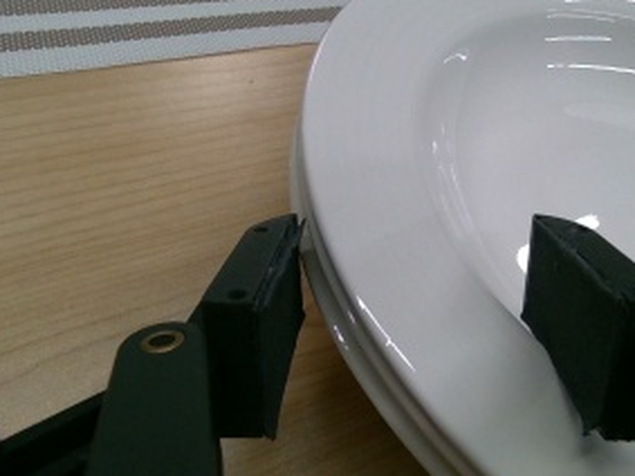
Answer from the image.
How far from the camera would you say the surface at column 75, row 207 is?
14.9 centimetres
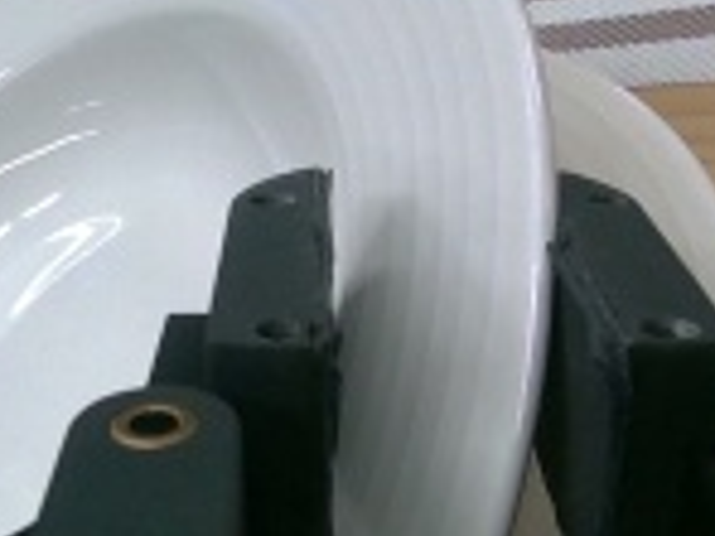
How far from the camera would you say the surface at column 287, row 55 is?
15.0 centimetres
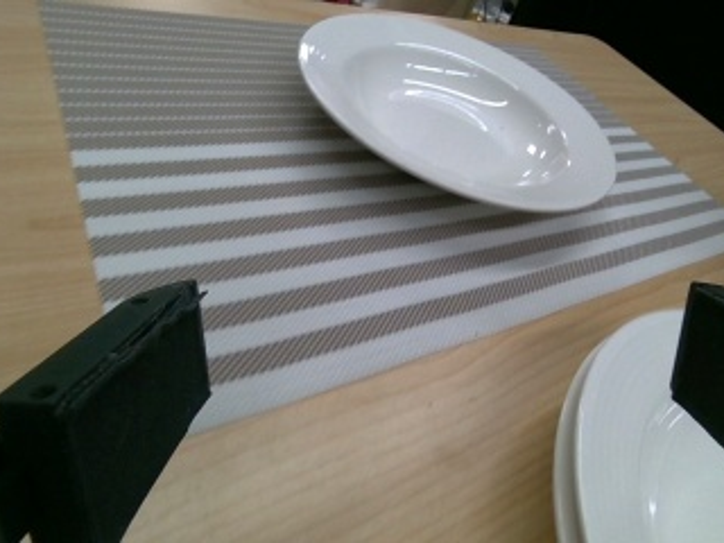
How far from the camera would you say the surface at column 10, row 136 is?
22.8 centimetres
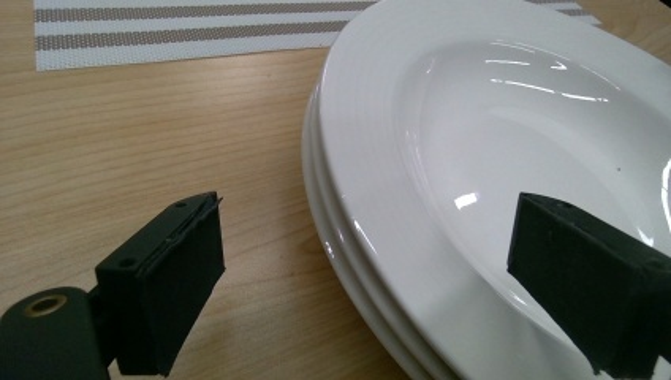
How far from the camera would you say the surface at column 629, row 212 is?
16.1 centimetres
